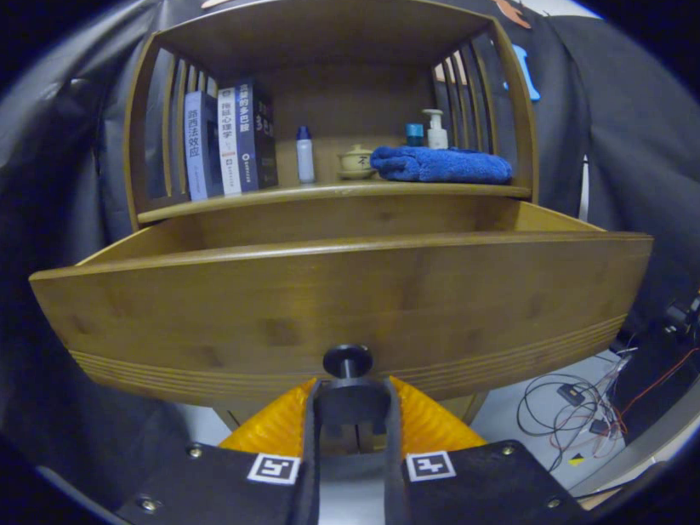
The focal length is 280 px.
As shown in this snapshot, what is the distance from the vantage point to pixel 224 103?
406 mm

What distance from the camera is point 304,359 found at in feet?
0.494

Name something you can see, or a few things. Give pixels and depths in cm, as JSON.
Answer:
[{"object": "little teapot", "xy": [356, 162], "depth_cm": 52.0}, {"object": "pump bottle", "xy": [435, 129], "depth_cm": 53.2}, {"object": "folded blue towel", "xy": [442, 166], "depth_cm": 33.4}, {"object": "small white bottle", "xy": [306, 156], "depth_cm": 52.1}, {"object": "dark round knob", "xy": [346, 359], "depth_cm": 14.4}, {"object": "wooden countertop", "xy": [314, 193], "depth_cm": 31.5}]

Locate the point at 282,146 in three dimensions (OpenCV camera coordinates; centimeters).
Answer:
(-16.1, -32.0, 60.3)

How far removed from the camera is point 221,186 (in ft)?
1.602

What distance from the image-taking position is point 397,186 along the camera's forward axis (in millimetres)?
324

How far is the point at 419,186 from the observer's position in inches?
12.78

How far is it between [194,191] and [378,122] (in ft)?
1.490

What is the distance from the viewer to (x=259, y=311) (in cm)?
13.9

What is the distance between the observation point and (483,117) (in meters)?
0.419

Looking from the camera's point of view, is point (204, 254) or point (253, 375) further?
point (253, 375)

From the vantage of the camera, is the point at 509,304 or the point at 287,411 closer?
the point at 287,411

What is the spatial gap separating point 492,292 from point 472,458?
0.353 ft

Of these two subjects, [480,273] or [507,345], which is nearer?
[480,273]

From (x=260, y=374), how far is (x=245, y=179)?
1.402 ft

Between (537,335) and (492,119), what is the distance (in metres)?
0.430

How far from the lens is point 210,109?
0.415 meters

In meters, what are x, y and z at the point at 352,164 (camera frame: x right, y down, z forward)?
(0.004, -0.223, 0.523)
